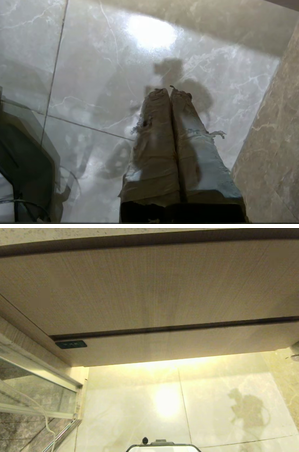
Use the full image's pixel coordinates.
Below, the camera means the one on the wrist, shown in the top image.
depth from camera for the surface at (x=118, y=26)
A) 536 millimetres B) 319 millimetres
A
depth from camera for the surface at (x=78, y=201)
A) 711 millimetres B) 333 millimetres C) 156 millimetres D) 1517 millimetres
A
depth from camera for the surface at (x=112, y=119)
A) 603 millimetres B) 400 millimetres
A
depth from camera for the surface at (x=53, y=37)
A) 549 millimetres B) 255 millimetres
A
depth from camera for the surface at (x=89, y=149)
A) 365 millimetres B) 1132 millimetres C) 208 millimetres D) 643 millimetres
D
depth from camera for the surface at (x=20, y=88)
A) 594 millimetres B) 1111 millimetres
A
